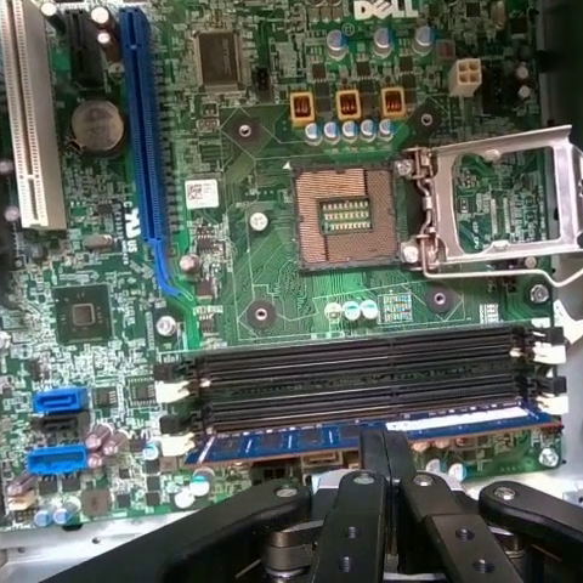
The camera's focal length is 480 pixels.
[INFO] range the open CPU socket at pixel (338, 216) to the ram at pixel (276, 440): 4in
